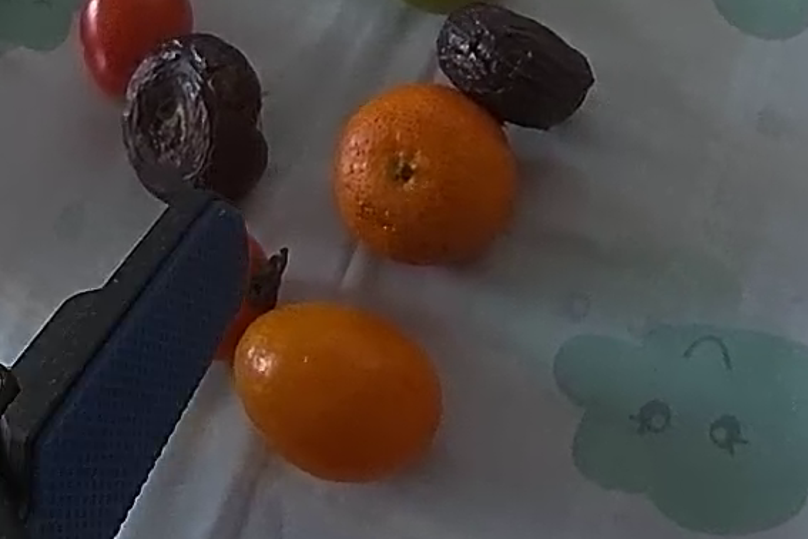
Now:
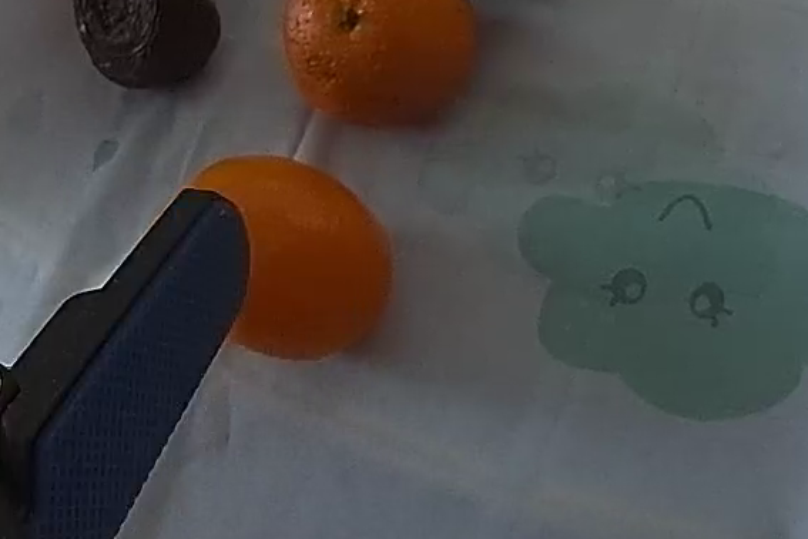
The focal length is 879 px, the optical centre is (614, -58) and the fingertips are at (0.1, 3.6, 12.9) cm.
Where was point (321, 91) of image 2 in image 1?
[373, 235]
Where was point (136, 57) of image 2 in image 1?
[187, 184]
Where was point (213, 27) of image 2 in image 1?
[260, 156]
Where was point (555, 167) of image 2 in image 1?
[589, 307]
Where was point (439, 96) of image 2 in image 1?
[482, 239]
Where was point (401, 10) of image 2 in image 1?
[453, 167]
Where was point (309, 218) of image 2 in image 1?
[360, 351]
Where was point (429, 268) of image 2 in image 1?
[473, 399]
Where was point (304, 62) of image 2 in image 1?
[358, 207]
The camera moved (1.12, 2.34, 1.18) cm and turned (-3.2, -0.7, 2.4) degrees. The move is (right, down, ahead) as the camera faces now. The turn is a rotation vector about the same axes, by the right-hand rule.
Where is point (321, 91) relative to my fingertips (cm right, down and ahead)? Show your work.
Same point in image 1: (373, 235)
Lens distortion: too large to triangulate
Depth ≈ 15.7 cm
Right of the camera ≈ -5.5 cm
Down from the camera ≈ 2.8 cm
Offset = (right, down, depth) − fingertips = (-5.5, 2.8, 15.7) − (0.1, 3.6, 12.9) = (-5.6, -0.8, 2.8) cm
Between the fingers? no
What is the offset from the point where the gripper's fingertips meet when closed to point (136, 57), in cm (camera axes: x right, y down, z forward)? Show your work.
Same point in image 1: (187, 184)
Lens distortion: too large to triangulate
Depth ≈ 16.6 cm
Right of the camera ≈ -10.2 cm
Down from the camera ≈ 2.5 cm
Offset = (right, down, depth) − fingertips = (-10.2, 2.5, 16.6) − (0.1, 3.6, 12.9) = (-10.3, -1.1, 3.7) cm
Between the fingers? no
